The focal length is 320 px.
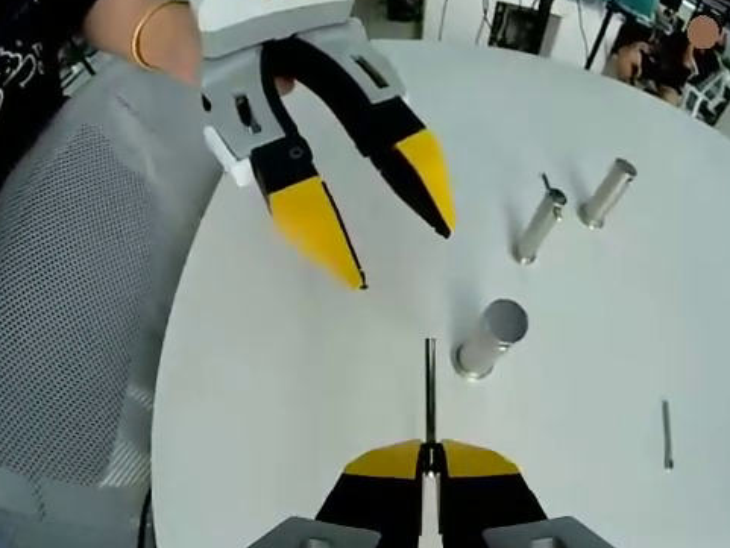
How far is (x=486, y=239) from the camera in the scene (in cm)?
21.5

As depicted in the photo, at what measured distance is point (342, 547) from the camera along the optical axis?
0.046 metres

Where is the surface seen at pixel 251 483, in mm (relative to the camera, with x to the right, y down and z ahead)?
(-71, 116, 148)

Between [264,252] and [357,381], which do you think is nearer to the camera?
[357,381]

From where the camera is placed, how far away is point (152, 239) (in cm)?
25.8

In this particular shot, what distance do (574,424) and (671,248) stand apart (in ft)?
0.689

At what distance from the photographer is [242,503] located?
0.142m

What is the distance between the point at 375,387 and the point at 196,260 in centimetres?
16.7

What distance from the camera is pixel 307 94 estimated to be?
0.339m

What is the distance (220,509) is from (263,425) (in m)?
0.064

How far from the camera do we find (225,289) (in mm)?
213

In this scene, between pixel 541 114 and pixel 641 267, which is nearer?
pixel 641 267

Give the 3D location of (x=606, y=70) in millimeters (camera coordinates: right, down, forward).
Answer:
(1430, -1355, 1294)

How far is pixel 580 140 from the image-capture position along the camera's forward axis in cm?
27.6

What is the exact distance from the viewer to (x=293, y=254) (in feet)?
0.725

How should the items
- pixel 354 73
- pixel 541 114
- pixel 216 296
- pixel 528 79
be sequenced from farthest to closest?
pixel 528 79 → pixel 541 114 → pixel 216 296 → pixel 354 73

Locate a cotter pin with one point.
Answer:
(428, 384)

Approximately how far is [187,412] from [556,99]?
503mm
